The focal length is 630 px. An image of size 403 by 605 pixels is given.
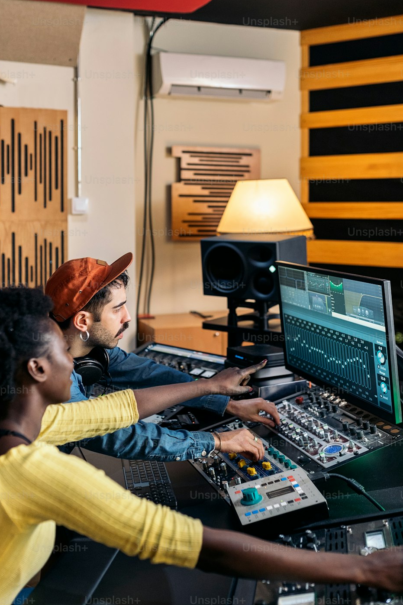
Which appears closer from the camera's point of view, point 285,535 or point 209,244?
point 285,535

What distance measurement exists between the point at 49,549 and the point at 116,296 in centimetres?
93

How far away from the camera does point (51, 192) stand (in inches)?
140

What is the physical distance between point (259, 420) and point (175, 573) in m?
0.67

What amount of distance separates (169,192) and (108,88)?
0.87m

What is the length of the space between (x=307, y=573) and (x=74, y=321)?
116 centimetres

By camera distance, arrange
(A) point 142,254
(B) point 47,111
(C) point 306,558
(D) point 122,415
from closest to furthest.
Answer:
(C) point 306,558
(D) point 122,415
(B) point 47,111
(A) point 142,254

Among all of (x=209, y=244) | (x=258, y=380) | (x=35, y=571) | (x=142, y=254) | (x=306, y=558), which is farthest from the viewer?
(x=142, y=254)

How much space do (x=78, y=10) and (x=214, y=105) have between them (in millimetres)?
1273

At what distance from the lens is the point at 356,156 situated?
442 cm

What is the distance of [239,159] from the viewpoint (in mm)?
4475

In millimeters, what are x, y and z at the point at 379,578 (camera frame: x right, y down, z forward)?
(268, 416, 958)

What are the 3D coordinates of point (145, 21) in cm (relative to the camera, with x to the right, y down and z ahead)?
(-37, -185, 416)

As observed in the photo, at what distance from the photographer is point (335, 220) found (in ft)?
14.9

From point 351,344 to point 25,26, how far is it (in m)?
2.68

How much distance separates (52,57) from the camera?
3.60 m

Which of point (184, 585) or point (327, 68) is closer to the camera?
point (184, 585)

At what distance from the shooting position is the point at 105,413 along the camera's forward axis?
4.82ft

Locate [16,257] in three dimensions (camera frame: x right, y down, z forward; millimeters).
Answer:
(-1039, -255, 3523)

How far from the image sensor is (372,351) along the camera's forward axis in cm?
160

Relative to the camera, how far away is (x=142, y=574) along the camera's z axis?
48.5 inches

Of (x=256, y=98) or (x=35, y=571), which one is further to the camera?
(x=256, y=98)

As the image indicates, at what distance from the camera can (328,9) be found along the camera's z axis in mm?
4026
